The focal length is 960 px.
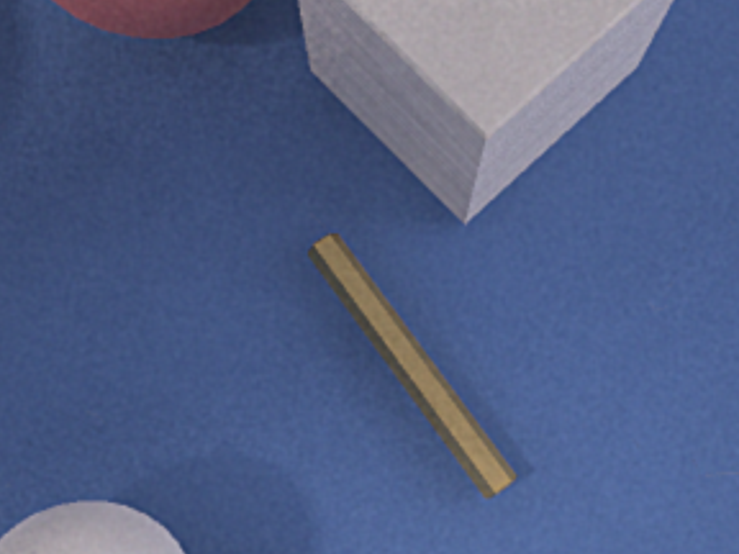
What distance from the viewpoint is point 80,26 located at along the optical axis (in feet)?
0.792

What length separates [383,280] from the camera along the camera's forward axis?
22.4 cm

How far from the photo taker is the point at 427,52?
181 millimetres

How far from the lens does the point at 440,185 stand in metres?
0.220

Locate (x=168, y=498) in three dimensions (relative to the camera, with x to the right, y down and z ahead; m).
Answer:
(-0.044, 0.049, 0.213)

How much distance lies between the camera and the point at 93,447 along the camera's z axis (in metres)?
0.216

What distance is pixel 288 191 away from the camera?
0.755 feet

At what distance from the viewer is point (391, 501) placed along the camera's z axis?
8.33 inches

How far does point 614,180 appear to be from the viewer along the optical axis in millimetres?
229

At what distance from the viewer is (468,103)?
178 millimetres
